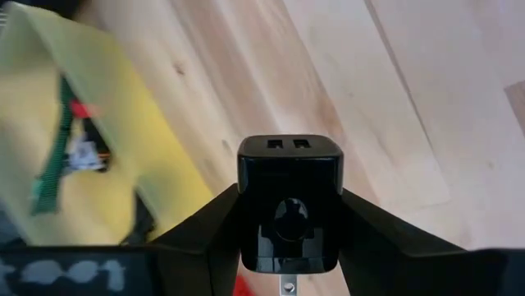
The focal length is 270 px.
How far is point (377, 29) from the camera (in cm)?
16.3
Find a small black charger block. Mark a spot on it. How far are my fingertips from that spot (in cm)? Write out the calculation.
Where the fingertips would meet: pixel (288, 197), depth ≈ 11.0 cm
Small black charger block: pixel (290, 164), depth ≈ 7.3 cm
Forward = object depth - fingertip depth = 7.3 - 11.0 = -3.7 cm
Right of the fingertips ≈ -0.3 cm
Down from the fingertips ≈ -1.5 cm
Distance = sqrt(forward^2 + right^2 + down^2) = sqrt((-3.7)^2 + (-0.3)^2 + (-1.5)^2) = 4.0 cm
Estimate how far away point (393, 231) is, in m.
0.066
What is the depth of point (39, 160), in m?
0.303
